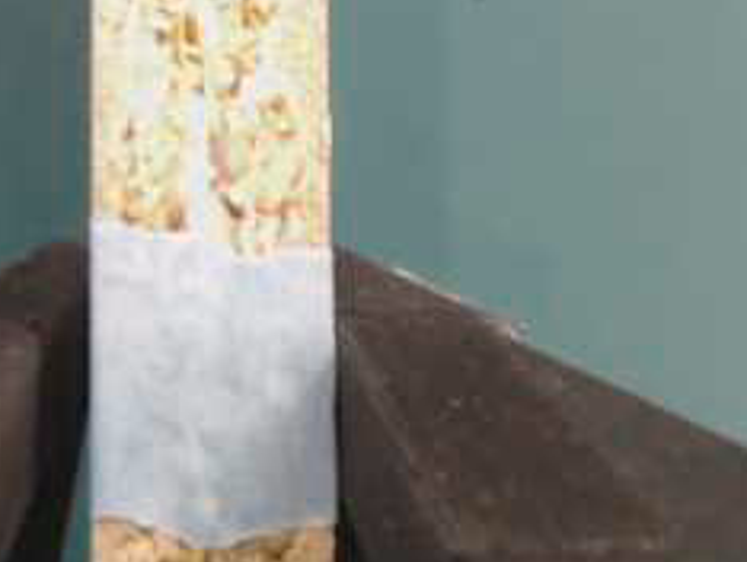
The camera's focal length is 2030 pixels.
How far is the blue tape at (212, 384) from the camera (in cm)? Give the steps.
Actual size ≈ 2.3 cm
Edge pixels: (210, 241), (210, 544)
Apparent size = 544 - 241 = 303 px
Distance = focal length · actual size / apparent size = 2030 · 2.3 / 303 = 15.4 cm
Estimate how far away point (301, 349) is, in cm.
15.3
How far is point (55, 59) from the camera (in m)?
0.19
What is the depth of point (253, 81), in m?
0.15
